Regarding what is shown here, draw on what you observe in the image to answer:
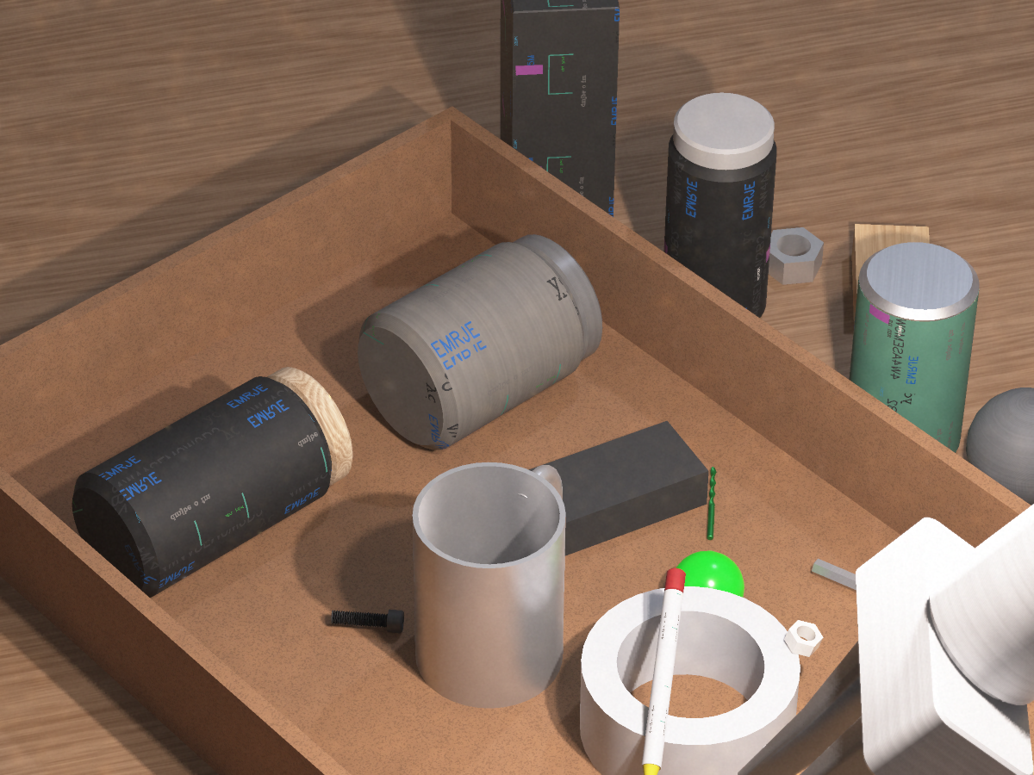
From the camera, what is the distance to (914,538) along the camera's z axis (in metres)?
1.291

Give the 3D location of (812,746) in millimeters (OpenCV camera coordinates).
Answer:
(114, 139, 1318)

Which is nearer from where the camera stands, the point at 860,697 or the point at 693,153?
the point at 860,697

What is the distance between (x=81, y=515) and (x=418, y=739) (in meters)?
0.226

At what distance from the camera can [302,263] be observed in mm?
2023

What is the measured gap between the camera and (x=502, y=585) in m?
1.729

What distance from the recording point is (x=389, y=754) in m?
1.764

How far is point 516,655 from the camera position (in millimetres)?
1766

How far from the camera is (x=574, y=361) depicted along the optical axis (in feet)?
6.371

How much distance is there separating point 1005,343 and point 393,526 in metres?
0.392

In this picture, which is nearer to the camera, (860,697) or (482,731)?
(860,697)

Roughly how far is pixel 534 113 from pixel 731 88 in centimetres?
22.3

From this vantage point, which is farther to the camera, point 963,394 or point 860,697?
point 963,394

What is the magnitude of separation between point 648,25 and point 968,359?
1.492 feet

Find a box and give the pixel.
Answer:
[563, 89]

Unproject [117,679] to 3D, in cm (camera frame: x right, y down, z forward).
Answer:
(-21.1, 15.5, 180.4)

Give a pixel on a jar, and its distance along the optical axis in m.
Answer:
(479, 340), 1.893 m

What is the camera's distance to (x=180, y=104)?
7.165 ft

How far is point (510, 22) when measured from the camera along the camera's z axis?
1996 mm
